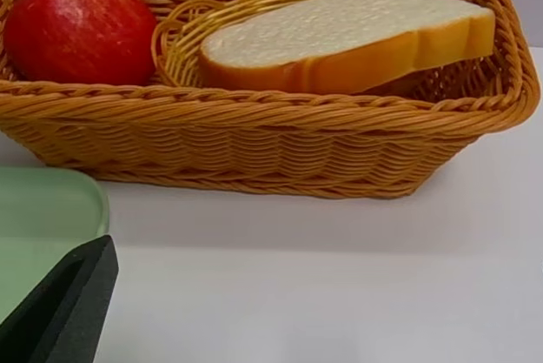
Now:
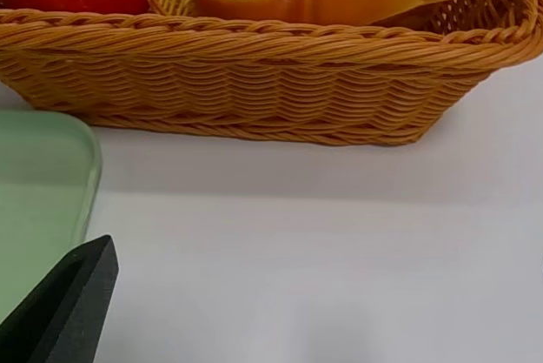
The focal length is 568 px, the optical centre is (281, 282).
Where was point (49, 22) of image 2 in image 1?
[63, 93]
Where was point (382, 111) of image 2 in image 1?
[377, 169]
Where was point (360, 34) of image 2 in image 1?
[355, 103]
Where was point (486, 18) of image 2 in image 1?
[474, 81]
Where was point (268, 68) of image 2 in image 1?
[269, 132]
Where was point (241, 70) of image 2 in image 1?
[243, 134]
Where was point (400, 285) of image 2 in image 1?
[396, 336]
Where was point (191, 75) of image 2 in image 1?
[196, 137]
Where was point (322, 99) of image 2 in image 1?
[320, 158]
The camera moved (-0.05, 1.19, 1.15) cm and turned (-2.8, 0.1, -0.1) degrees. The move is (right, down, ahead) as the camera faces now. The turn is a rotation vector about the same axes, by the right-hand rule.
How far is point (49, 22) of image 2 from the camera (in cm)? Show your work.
Match in image 1: (63, 93)
Lens distortion: small
With the camera's turn undone = (63, 93) rotated by (2.8, -0.1, 0.1) degrees = (58, 61)
Disparity in y = 61 - 22 = 39 px
Pixels from centre = 61 - 282 = -221 px
Depth = (focal length * move down - pixels from centre * move ahead) / disparity = (568 * 1.19 - (-221) * 1.15) / 39 = (675.92 - (-254.15)) / 39 = 930.07 / 39 = 23.8 cm
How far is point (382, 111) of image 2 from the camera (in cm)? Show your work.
Match in image 1: (377, 169)
Lens distortion: small
With the camera's turn undone = (377, 169) rotated by (2.8, -0.1, 0.1) degrees = (377, 140)
Disparity in y = 140 - 111 = 29 px
Pixels from centre = 140 - 282 = -142 px
Depth = (focal length * move down - pixels from centre * move ahead) / disparity = (568 * 1.19 - (-142) * 1.15) / 29 = (675.92 - (-163.3)) / 29 = 839.22 / 29 = 28.9 cm
